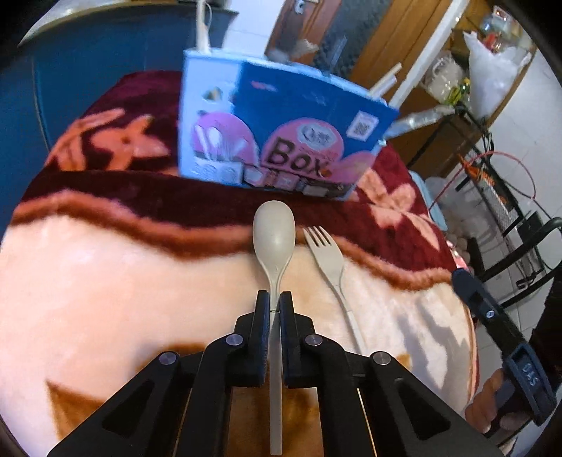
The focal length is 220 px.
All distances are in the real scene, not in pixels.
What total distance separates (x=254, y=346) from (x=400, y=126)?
0.222 metres

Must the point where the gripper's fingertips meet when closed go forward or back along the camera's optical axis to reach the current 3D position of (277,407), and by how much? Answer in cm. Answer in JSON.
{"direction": "back", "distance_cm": 4.7}

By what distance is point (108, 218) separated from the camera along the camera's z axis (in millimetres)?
130

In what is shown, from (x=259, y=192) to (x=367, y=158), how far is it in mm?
105

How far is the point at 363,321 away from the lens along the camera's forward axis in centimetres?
15.6

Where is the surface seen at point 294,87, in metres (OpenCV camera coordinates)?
(0.011, -0.095, 0.110)

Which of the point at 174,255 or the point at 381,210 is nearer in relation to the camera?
the point at 174,255

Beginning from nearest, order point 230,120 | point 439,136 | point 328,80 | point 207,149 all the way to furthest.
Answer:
1. point 328,80
2. point 230,120
3. point 207,149
4. point 439,136

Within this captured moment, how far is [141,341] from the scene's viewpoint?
10.2cm

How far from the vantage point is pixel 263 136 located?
0.471ft

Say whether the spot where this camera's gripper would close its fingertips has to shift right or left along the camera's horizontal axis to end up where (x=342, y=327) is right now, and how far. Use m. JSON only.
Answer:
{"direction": "right", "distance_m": 0.050}

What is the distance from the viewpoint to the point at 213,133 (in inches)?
5.60

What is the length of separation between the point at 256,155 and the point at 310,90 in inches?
2.58

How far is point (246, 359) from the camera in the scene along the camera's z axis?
0.235 feet

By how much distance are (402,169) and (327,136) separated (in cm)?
28.7

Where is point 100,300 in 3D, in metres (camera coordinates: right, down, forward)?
(-0.114, 0.038, 0.102)

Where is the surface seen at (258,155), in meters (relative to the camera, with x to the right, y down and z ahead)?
(-0.014, -0.066, 0.159)

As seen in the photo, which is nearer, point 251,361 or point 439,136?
point 251,361

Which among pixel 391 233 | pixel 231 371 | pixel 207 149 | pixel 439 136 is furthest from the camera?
pixel 439 136

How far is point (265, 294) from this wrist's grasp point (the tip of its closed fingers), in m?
0.017

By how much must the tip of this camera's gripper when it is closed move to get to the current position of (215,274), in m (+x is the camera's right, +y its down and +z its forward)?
(-0.040, -0.012, 0.009)

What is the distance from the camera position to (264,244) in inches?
5.27

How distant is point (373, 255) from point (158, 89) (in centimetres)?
39.0

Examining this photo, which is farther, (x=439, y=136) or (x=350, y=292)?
(x=439, y=136)

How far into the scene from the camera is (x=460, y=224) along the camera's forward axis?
0.435 metres

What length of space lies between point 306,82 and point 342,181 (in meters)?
0.111

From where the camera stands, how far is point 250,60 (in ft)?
0.315
